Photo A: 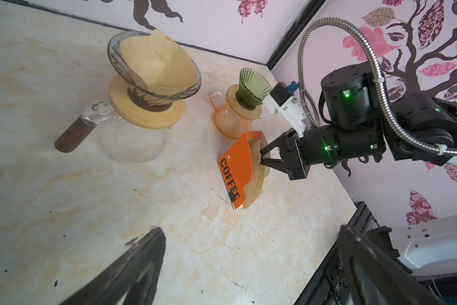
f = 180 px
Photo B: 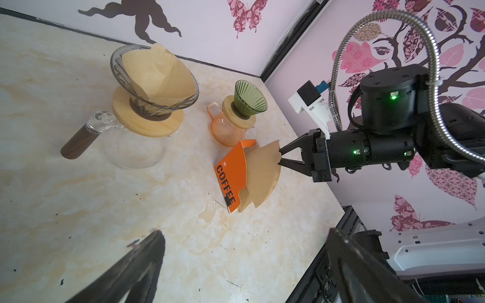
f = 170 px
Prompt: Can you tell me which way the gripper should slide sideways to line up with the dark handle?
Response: left

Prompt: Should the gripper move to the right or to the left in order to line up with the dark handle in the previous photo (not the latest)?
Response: left

